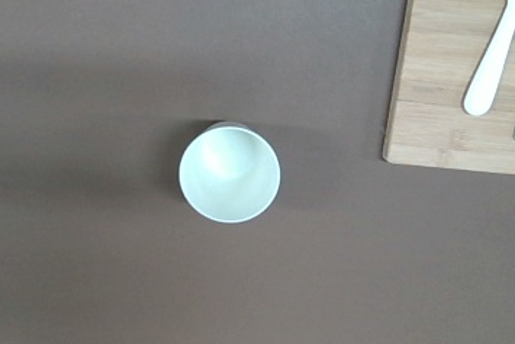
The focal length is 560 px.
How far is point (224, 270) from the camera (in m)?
0.54
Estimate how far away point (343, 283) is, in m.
0.54
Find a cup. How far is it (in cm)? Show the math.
Pixel: (229, 167)
Endpoints: (194, 209), (264, 139)
Span in the image = sqrt((264 - 194)^2 + (209 - 139)^2) = 99 px
Actual span ≈ 8.1 cm
Distance from the camera = focal length * actual span / span in the image = 560 * 8.1 / 99 = 45.8 cm
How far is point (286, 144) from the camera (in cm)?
50.4
